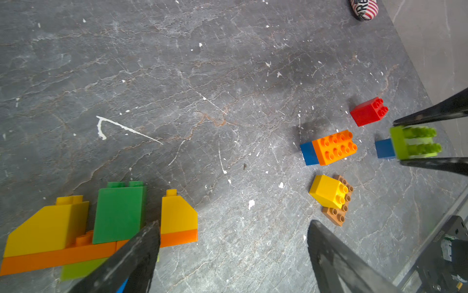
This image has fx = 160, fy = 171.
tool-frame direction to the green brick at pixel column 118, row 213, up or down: down
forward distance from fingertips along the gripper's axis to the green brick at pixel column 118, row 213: 3.0 centimetres
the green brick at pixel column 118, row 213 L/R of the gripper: left
